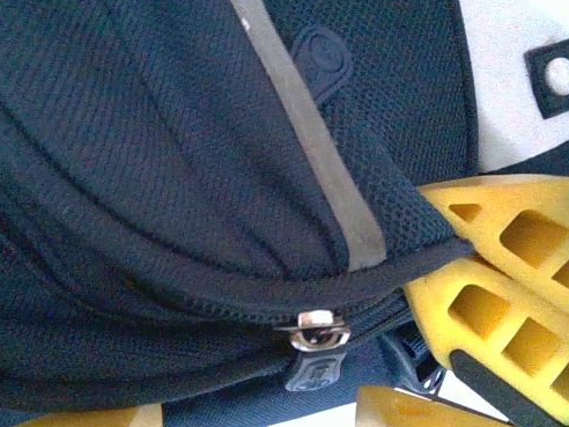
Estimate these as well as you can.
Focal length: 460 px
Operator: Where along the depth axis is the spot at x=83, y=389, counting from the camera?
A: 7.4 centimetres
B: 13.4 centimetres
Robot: A
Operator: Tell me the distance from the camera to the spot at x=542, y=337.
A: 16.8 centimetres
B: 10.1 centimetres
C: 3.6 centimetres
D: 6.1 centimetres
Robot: B
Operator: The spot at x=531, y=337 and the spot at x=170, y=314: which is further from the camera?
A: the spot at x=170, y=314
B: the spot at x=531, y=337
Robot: B
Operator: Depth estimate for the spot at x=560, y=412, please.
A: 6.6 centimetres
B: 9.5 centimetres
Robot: B
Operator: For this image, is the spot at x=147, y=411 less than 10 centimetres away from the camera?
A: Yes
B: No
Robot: A
